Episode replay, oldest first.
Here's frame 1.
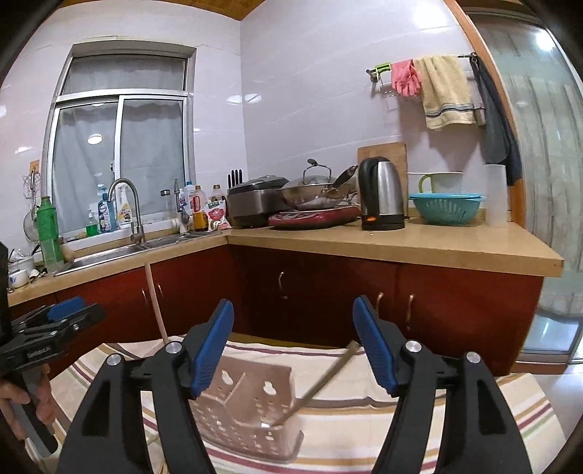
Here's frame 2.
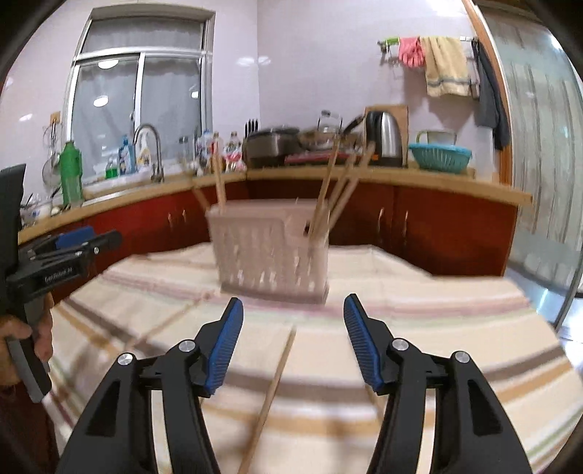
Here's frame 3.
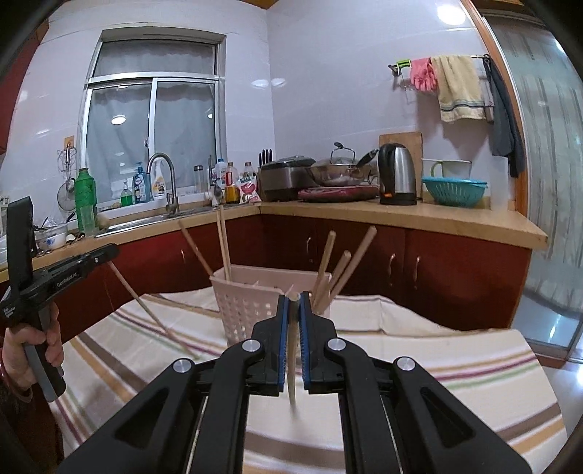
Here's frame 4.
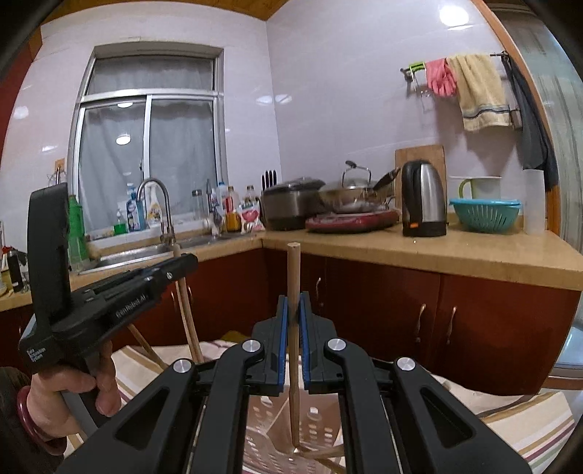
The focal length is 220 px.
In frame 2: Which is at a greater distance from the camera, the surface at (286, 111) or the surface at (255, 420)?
The surface at (286, 111)
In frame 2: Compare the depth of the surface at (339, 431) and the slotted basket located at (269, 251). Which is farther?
The slotted basket located at (269, 251)
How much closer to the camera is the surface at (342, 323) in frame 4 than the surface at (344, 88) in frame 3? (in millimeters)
462 millimetres
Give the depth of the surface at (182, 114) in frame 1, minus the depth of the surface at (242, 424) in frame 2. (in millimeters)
1211 millimetres
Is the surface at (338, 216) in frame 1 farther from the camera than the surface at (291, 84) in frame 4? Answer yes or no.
No
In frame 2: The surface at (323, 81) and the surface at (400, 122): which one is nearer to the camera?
The surface at (400, 122)
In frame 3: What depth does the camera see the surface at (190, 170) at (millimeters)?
Approximately 1466 millimetres
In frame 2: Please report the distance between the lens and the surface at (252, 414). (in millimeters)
Approximately 166 millimetres
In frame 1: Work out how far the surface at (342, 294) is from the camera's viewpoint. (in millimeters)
Approximately 592 millimetres
